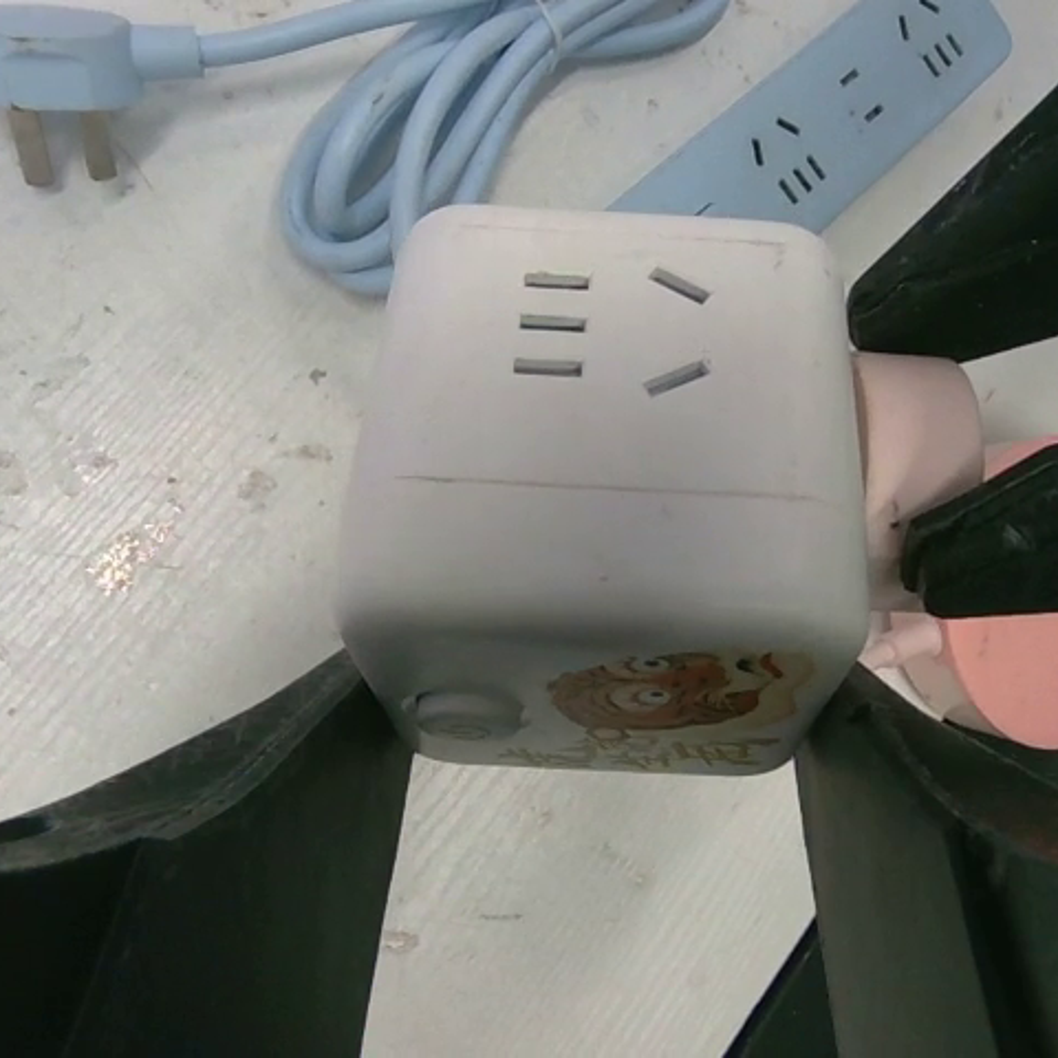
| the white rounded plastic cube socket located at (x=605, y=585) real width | 0.053m |
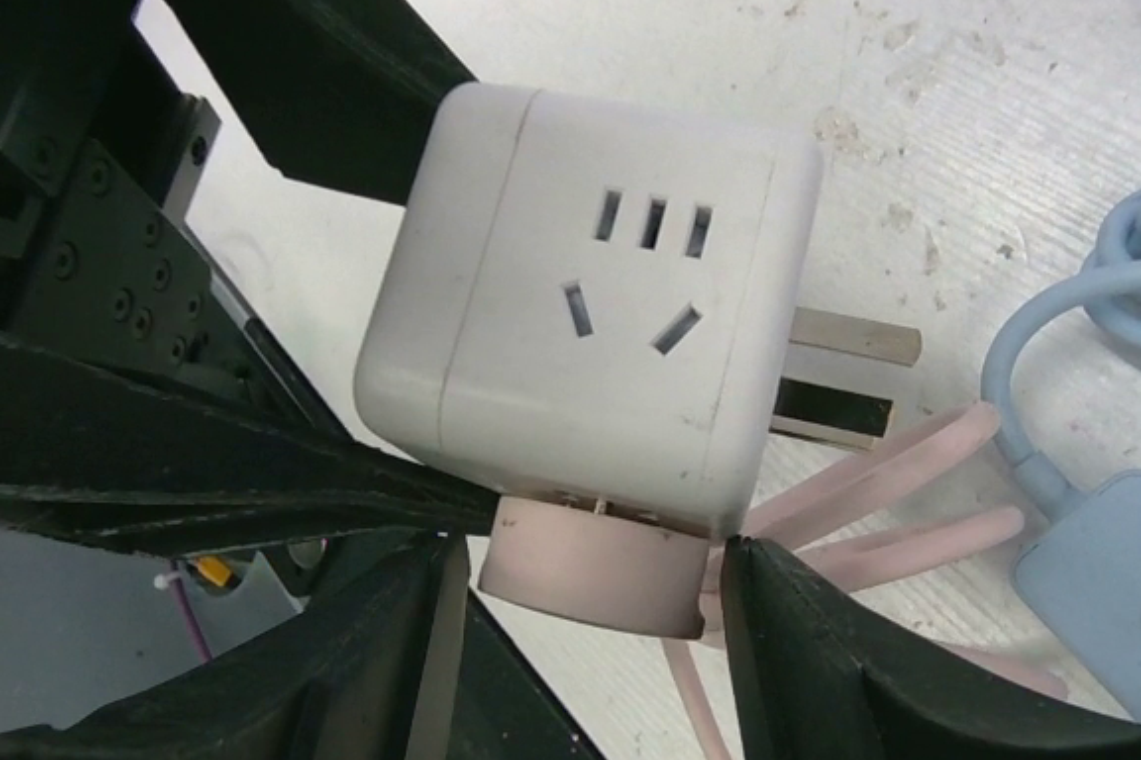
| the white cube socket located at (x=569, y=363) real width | 0.055m |
